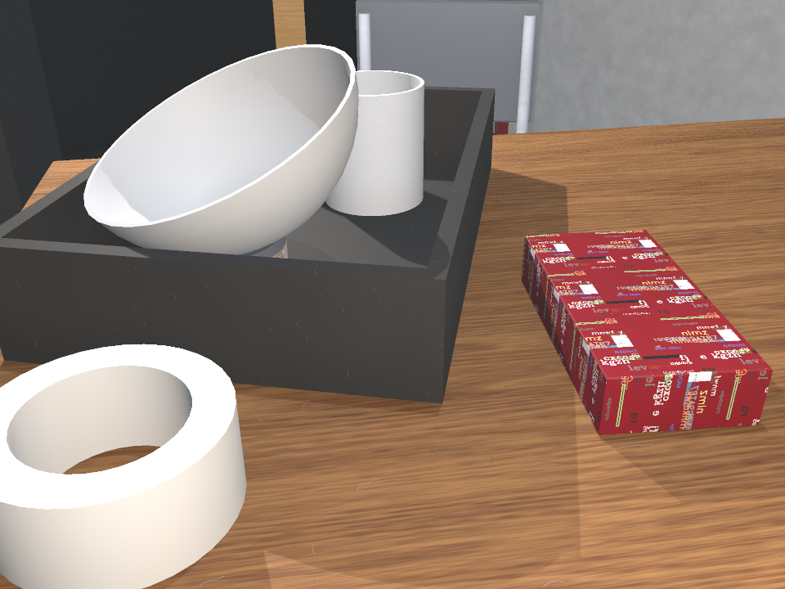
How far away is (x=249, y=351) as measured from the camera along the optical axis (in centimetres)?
43.2

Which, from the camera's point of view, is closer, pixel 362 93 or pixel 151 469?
pixel 151 469

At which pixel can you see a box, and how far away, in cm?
[640, 335], 41.8 cm

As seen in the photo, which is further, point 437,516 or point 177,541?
point 437,516

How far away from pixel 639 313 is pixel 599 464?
98 mm

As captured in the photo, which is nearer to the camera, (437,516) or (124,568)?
(124,568)

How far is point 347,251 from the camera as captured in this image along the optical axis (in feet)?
1.925

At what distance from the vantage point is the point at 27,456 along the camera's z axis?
0.353m

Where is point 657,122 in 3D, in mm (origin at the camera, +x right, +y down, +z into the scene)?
(1007, -655, 3016)

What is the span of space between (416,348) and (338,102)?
192 mm

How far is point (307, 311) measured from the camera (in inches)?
16.25

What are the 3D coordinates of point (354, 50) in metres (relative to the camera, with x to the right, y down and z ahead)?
(-0.204, -1.307, 4.240)

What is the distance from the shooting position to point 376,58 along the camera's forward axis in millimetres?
1881

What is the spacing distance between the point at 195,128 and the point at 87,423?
25.2 cm

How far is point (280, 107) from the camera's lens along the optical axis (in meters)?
0.554

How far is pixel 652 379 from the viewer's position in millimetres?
386

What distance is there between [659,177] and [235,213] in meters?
0.454

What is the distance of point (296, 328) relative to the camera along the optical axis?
419 millimetres
